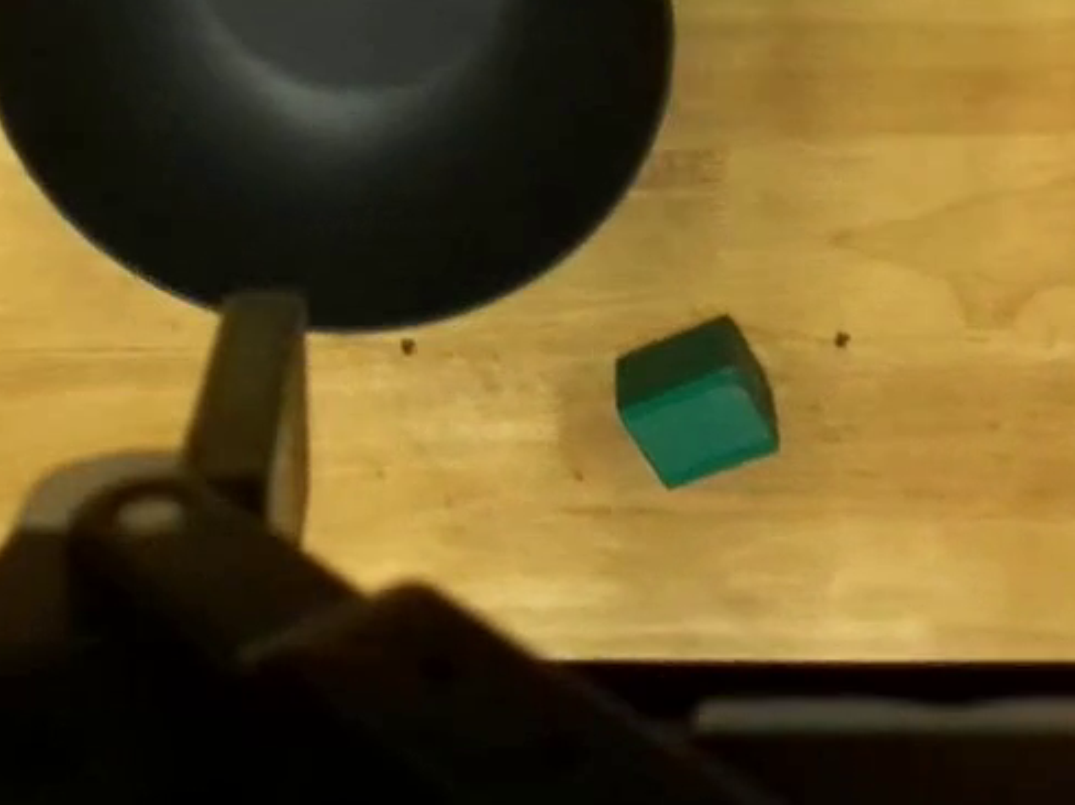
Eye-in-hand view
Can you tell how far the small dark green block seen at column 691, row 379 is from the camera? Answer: 56.0cm
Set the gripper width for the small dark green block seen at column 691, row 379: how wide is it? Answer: 5.1cm
